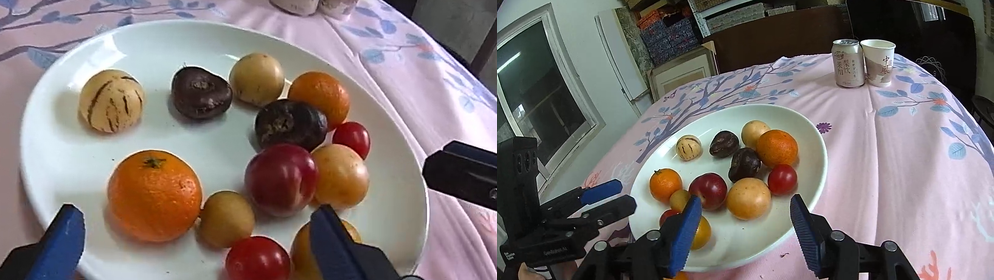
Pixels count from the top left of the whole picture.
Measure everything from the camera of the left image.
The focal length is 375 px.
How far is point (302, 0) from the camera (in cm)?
45.1
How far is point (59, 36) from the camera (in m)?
0.33
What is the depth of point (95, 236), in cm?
17.3
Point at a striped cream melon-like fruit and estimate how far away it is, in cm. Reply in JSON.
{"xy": [112, 101], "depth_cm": 21.8}
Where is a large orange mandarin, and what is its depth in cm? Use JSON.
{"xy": [153, 195], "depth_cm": 16.4}
